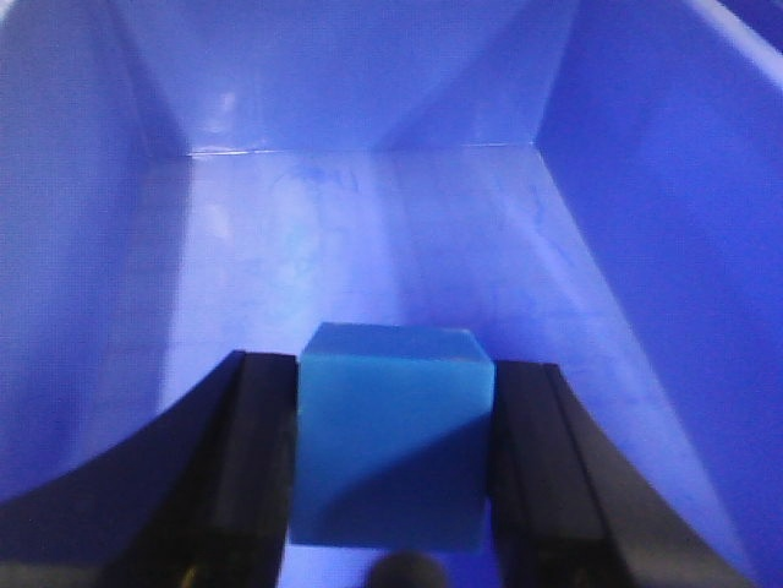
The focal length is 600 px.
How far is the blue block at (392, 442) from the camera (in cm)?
10.4
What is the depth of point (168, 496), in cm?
6.7
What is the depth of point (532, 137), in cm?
49.0
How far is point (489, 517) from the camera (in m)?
0.10
